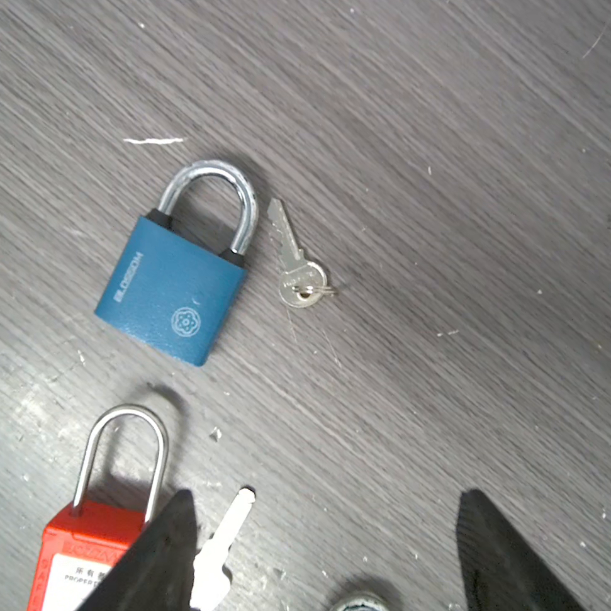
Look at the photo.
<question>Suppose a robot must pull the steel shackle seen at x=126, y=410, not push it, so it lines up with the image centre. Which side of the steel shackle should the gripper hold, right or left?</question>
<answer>right</answer>
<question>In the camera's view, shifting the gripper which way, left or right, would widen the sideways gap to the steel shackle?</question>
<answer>right</answer>
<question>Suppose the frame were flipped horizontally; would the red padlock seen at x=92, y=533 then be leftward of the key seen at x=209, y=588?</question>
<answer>no</answer>
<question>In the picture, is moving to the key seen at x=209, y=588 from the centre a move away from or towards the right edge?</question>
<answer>away from</answer>
